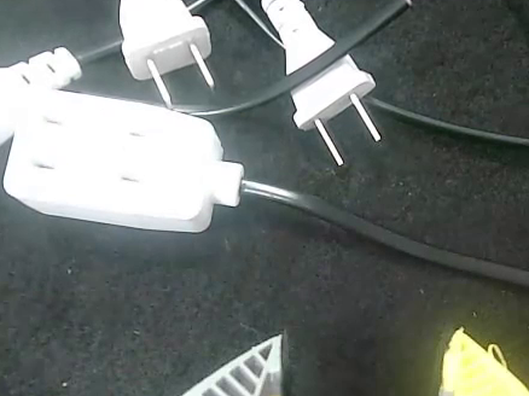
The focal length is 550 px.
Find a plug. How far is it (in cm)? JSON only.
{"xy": [167, 39], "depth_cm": 15.0}
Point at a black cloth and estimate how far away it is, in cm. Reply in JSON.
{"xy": [97, 320], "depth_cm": 15.4}
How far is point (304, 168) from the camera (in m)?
0.16
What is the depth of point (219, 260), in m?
0.16
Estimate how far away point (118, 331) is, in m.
0.15
